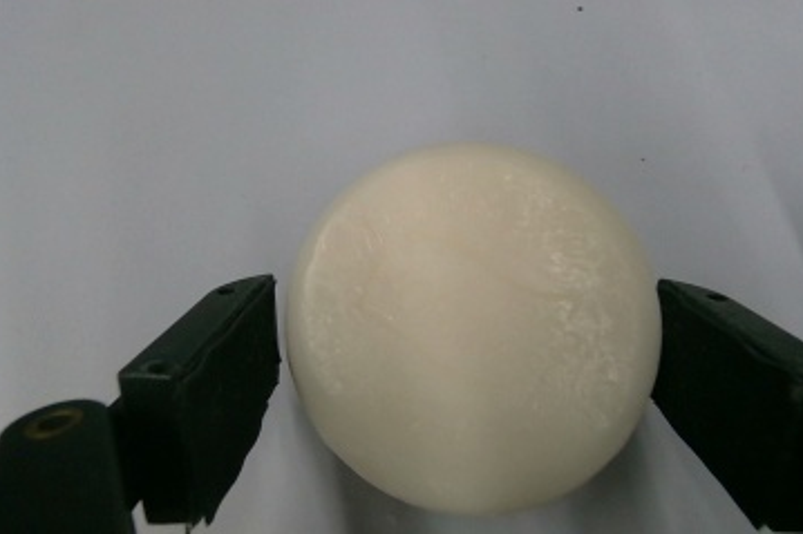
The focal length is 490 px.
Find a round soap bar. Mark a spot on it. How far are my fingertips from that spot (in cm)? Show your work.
Where the fingertips would meet: pixel (451, 293), depth ≈ 11.2 cm
Round soap bar: pixel (475, 316), depth ≈ 7.7 cm
Ahead = object depth − fingertip depth = 7.7 − 11.2 = -3.5 cm
Right of the fingertips ≈ 0.1 cm
Down from the fingertips ≈ 0.1 cm
Straight-line distance = √(ahead² + right² + down²) = √((-3.5)² + 0.1² + 0.1²) = 3.5 cm
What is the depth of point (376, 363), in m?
0.08
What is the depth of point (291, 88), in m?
0.13
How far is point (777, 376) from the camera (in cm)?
6.1
